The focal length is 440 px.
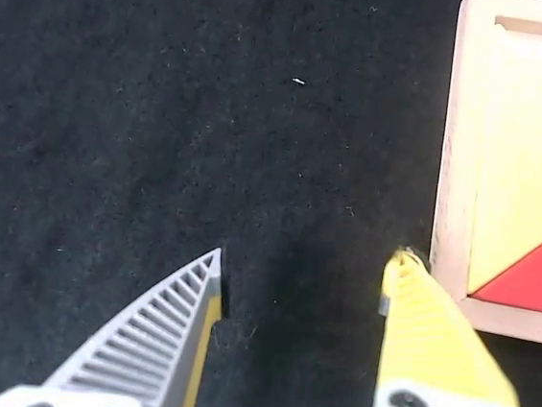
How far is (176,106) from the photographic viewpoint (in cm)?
16.2

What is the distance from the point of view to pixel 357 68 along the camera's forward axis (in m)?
0.163

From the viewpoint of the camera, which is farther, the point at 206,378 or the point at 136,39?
the point at 136,39

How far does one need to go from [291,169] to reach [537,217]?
0.081 m

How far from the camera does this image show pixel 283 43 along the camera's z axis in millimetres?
166

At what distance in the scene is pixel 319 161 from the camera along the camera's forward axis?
15.7 centimetres

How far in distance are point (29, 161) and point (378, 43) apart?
13.8 cm

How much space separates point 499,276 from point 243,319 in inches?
3.24

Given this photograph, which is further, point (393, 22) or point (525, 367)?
point (393, 22)

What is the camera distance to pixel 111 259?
15.1 cm

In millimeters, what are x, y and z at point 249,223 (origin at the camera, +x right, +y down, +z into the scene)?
(-7, 7, 153)

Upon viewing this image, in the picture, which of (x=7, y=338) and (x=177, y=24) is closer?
(x=7, y=338)

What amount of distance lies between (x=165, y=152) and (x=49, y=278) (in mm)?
60

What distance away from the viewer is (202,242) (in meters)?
0.152

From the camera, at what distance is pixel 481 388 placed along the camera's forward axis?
0.083m

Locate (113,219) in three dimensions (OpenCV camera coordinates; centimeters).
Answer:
(-5.6, 0.6, 15.4)

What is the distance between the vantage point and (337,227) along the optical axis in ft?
0.498

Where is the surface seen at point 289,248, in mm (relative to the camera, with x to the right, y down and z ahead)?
(6, 15, 151)

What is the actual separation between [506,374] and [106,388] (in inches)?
4.81

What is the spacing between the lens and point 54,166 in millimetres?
159

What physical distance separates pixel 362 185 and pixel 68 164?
10.7 cm
